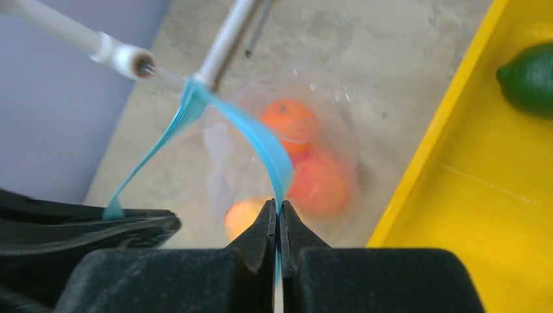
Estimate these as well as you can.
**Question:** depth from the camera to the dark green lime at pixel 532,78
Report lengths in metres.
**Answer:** roughly 0.238 m

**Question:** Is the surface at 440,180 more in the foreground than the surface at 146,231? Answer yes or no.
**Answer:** no

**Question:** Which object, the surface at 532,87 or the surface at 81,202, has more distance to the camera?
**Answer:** the surface at 81,202

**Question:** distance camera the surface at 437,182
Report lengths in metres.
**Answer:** roughly 0.299 m

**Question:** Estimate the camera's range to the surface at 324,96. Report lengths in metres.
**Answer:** roughly 0.376 m

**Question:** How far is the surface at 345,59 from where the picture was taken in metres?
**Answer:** roughly 0.373 m

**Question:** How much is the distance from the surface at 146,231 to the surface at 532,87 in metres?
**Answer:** roughly 0.325 m

